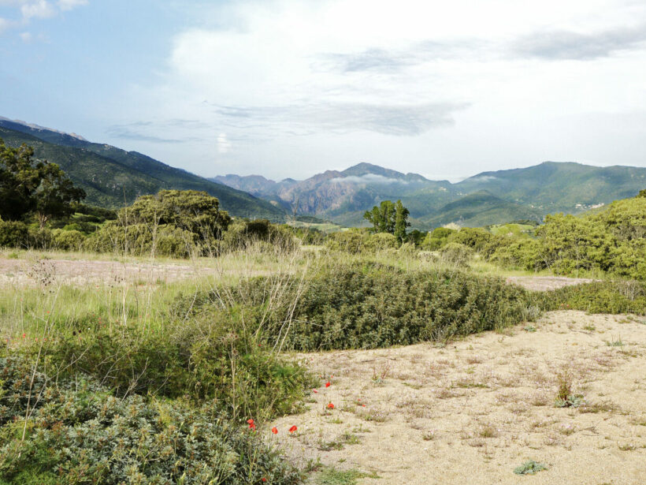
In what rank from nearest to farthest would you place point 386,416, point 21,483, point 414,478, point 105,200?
point 21,483 → point 414,478 → point 386,416 → point 105,200

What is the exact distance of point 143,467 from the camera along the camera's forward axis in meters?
2.30

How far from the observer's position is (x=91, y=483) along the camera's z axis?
2083 millimetres

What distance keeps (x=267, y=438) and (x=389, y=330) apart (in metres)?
4.00

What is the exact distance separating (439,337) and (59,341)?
224 inches

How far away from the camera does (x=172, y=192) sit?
22.0 meters

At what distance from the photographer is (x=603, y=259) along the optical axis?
15.3m

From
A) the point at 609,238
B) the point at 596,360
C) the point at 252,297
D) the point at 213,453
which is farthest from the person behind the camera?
the point at 609,238

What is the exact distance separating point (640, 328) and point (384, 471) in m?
7.15

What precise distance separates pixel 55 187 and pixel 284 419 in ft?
86.2

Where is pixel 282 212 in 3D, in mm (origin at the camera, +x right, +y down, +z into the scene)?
(-598, -435, 6622)

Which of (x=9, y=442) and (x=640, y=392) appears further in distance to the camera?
(x=640, y=392)

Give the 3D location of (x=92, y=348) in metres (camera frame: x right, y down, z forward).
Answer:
(-2.01, 0.93, 3.87)

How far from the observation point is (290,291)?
24.6ft

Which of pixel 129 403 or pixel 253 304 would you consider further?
pixel 253 304

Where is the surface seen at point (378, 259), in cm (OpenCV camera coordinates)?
(136, 41, 1124)

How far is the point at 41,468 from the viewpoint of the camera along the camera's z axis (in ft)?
6.99

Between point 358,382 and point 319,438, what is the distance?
1.77m

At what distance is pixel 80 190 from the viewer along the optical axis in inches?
1057

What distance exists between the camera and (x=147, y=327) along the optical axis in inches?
214

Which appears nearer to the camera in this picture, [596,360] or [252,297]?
[596,360]

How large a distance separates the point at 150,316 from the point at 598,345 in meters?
6.62

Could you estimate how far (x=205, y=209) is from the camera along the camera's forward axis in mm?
21247
